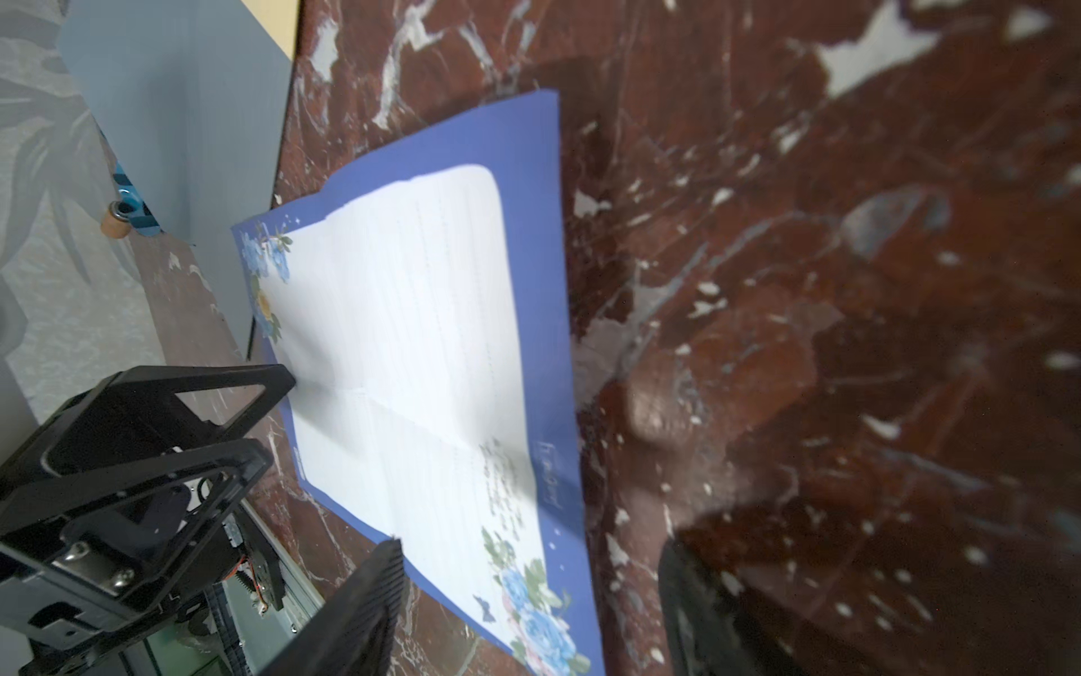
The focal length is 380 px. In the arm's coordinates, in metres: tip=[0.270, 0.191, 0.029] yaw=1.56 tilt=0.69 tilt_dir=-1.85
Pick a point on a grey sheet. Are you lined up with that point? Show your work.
Grey sheet: at (182, 71)
Spot straight below the gripper: (571, 514)
Gap right in the picture ≈ -0.276 m
Gap up in the picture ≈ 0.153 m
Picture right, in the arm's axes = (cos(yaw), sin(yaw)) = (cos(1.56), sin(1.56)) = (0.011, 1.000)
Picture up, in the arm's axes = (-sin(yaw), cos(yaw)) = (-1.000, 0.011)
Move = gap right * picture right + gap up * picture up = -0.276 * (0.011, 1.000) + 0.153 * (-1.000, 0.011) = (-0.156, -0.274) m
New position = tip + move = (0.270, 0.191) + (-0.156, -0.274) = (0.114, -0.083) m
Distance to move = sqrt((-0.156)^2 + (-0.274)^2) = 0.315 m
Lined up (within 0.02 m)? 0.315 >= 0.02, so no
